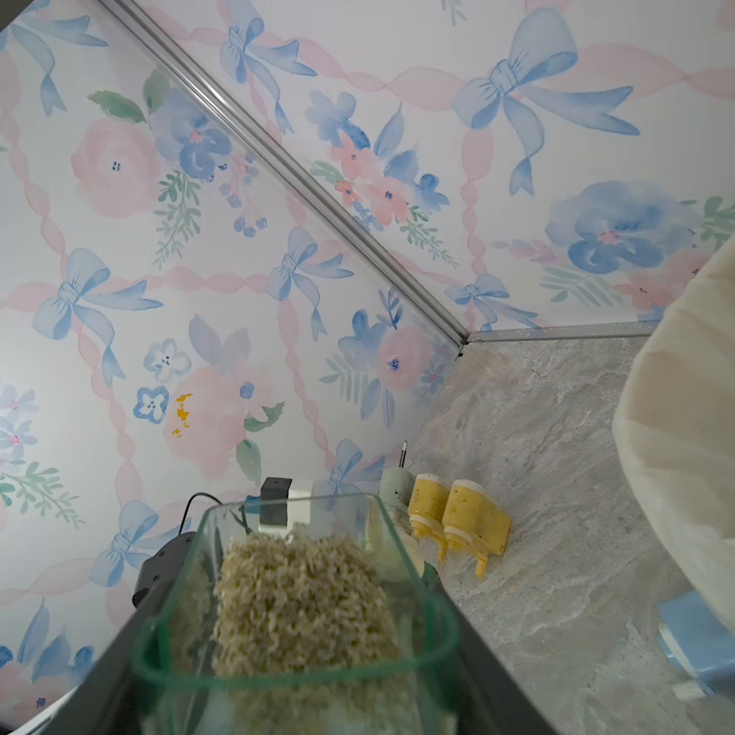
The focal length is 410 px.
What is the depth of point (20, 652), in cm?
66.8
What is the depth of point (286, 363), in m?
0.81
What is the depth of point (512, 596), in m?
0.51
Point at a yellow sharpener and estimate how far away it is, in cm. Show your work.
Location: (478, 524)
Edge pixels: (450, 547), (495, 504)
Span in pixels = sqrt((495 - 450)^2 + (547 - 504)^2) = 62 px
True span ≈ 8.1 cm
Distance = focal length * true span / span in pixels = 410 * 8.1 / 62 = 53.6 cm
